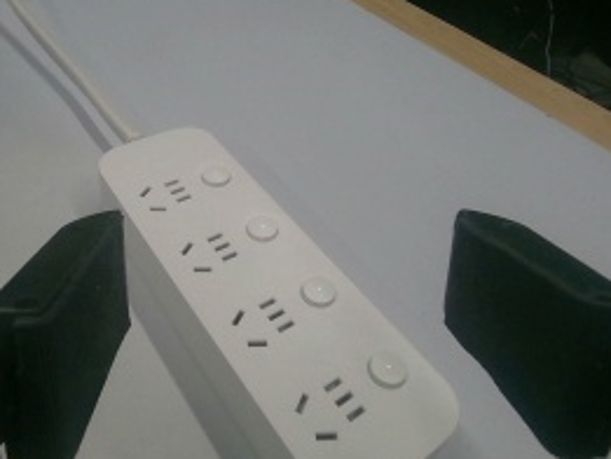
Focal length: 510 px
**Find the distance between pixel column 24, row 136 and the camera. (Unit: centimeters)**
Somewhere near 29.7 centimetres.

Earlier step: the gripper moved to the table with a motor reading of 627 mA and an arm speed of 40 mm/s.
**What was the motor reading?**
627 mA

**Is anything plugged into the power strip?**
No, nothing is plugged into the power strip.

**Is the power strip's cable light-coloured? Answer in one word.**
Yes

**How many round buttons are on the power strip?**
There are four round buttons on the power strip.

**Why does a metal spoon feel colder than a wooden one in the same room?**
Metal conducts heat away from your hand faster than wood does.

